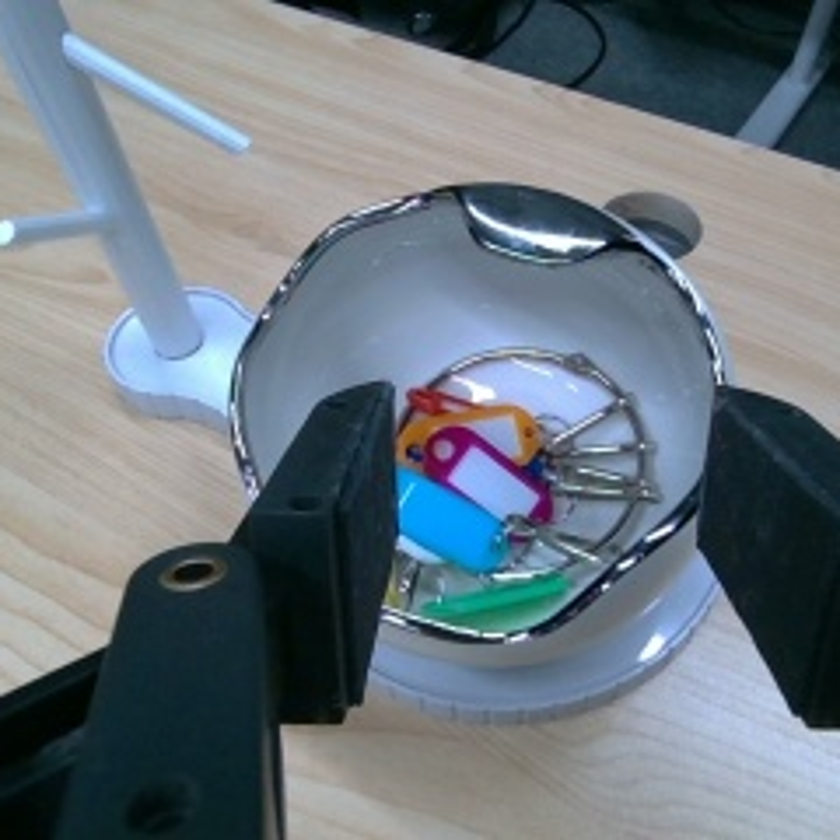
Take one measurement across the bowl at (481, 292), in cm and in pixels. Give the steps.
Real size ≈ 15.2 cm
Opposite edges: (479, 187), (479, 719)
Apparent size = 719 − 187 = 532 px
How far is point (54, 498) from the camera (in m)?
0.284
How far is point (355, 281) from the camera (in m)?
0.233
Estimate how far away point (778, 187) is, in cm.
37.9
